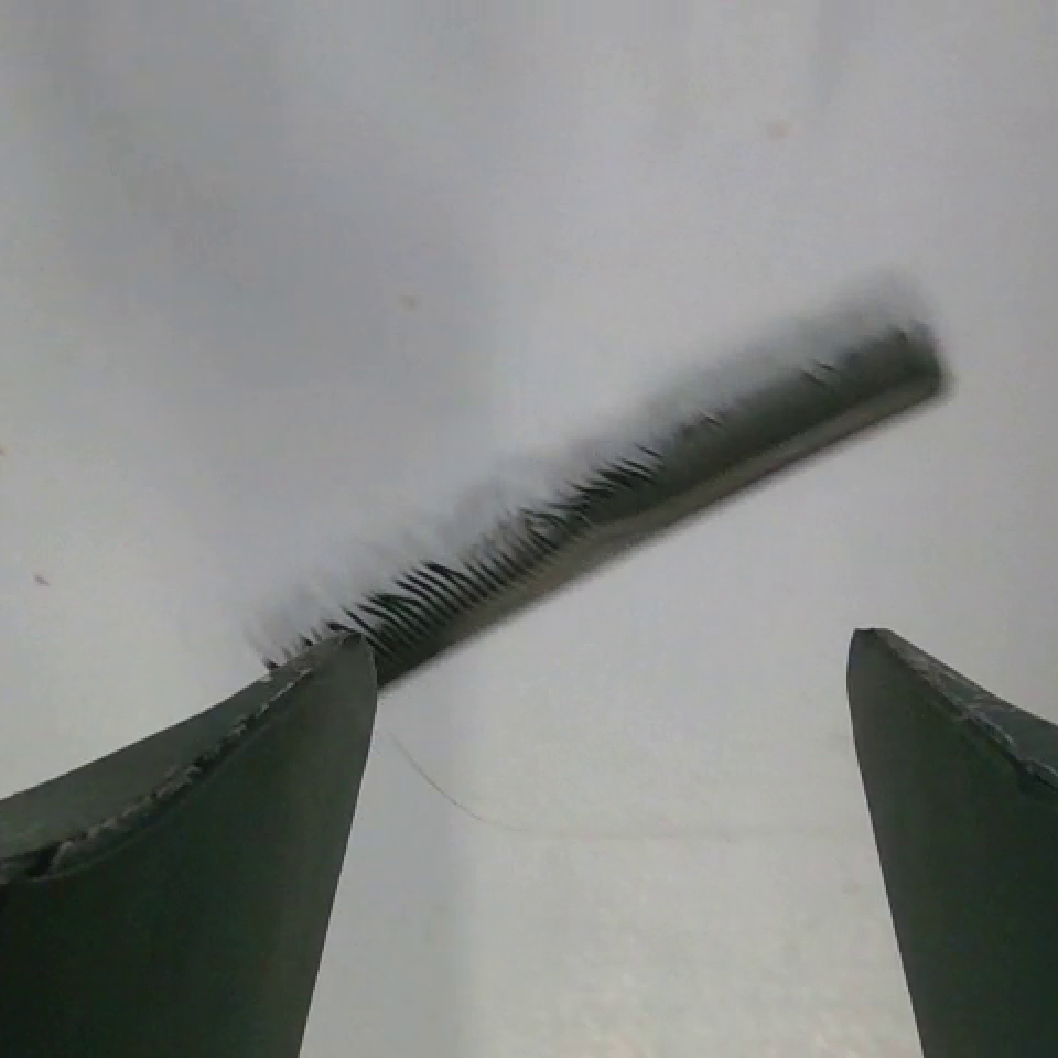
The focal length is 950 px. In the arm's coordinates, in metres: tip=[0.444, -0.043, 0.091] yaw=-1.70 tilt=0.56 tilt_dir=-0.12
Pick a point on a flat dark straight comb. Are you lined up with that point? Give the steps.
Flat dark straight comb: at (627, 497)
Spot straight below the gripper: (614, 510)
Gap right in the picture ≈ 0.003 m
Gap up in the picture ≈ 0.003 m
Picture right, in the arm's axes = (cos(yaw), sin(yaw)) = (cos(-1.70), sin(-1.70)) = (-0.129, -0.992)
Picture up, in the arm's axes = (-sin(yaw), cos(yaw)) = (0.992, -0.129)
Move = gap right · picture right + gap up · picture up = 0.003 · (-0.129, -0.992) + 0.003 · (0.992, -0.129) = (0.003, -0.003) m
New position = tip + move = (0.444, -0.043) + (0.003, -0.003) = (0.447, -0.046) m
Distance to move = √(0.003² + (-0.003)²) = 0.004 m
Lined up (within 0.02 m)? 0.004 < 0.02, so yes
